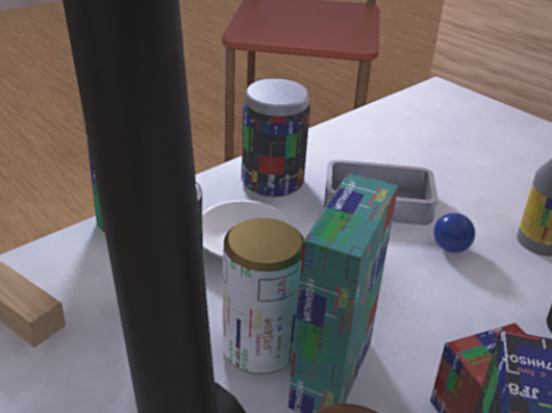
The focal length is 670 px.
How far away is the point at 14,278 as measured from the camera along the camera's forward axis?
2.011 feet

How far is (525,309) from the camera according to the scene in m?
0.663

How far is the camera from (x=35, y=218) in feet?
6.135

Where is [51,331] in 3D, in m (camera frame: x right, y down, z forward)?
(-0.201, 0.112, 0.595)

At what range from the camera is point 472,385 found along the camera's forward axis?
504 millimetres

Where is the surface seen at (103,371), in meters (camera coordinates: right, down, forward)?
(-0.147, 0.140, 0.569)

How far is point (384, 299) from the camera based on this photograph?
66.3 cm

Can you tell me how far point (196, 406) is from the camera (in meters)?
0.320

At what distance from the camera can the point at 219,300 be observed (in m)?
0.649

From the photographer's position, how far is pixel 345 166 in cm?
81.5

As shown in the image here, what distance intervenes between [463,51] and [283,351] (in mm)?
673

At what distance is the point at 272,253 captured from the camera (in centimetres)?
51.8

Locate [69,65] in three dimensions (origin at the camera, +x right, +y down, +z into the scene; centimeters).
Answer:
(-86.8, -59.4, 274.5)
